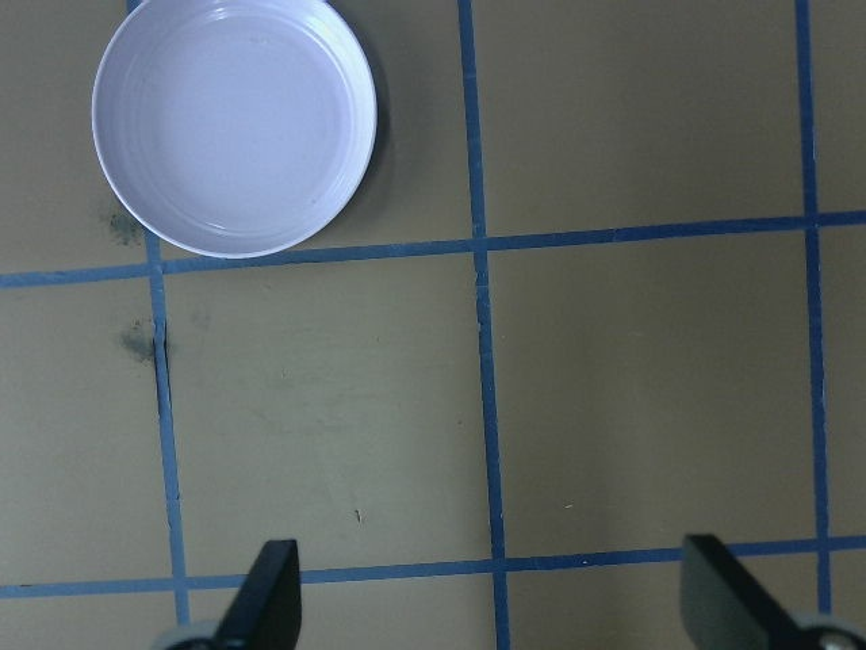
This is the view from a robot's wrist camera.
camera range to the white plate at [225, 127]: 0.45 m.
